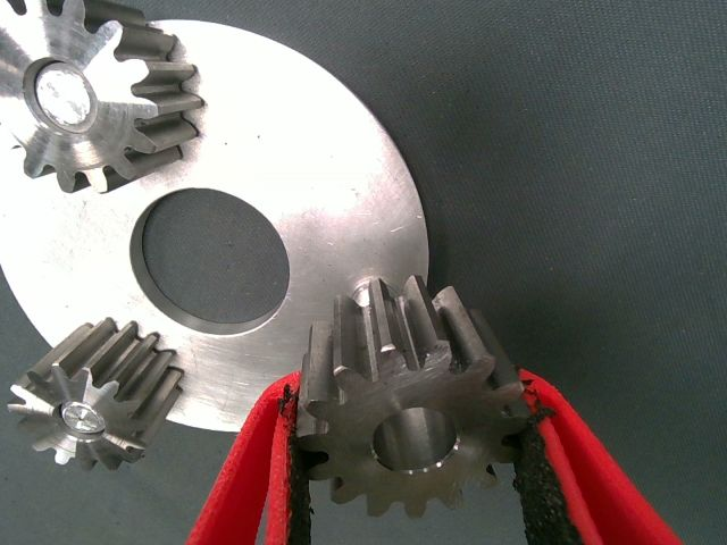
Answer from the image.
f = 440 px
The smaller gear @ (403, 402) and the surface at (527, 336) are 9.9 centimeters apart.
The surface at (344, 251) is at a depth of 13.9 centimeters.
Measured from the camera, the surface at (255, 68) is 11.8 centimeters away.
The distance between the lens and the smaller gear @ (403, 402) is 7.5 centimeters.
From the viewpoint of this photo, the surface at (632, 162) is 13.4 centimeters away.
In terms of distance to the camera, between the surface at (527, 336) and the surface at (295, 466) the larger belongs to the surface at (527, 336).
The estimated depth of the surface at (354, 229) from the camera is 13.6 centimeters.
